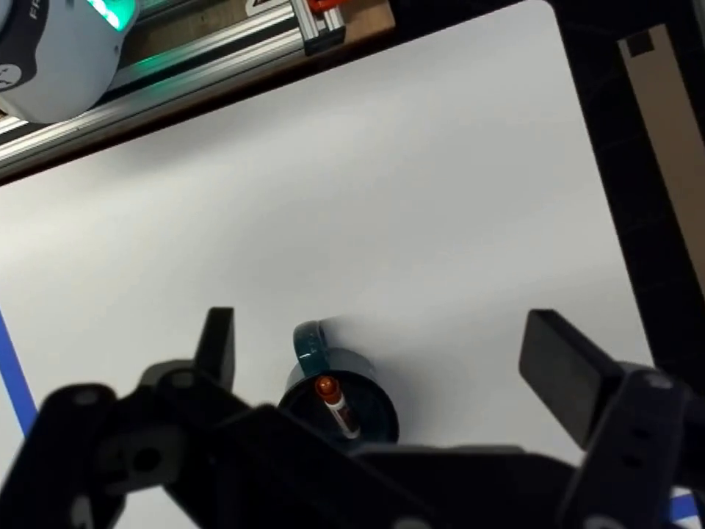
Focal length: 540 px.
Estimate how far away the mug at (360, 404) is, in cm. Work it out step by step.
Actual span ≈ 9.9 cm
Opposite edges: (297, 363), (398, 429)
Span in the image = sqrt((398 - 297)^2 + (429 - 363)^2) = 121 px
Distance = focal length * actual span / span in the image = 540 * 9.9 / 121 = 44.2 cm
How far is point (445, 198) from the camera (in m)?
0.512
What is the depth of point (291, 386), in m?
0.449
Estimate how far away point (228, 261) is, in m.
0.535
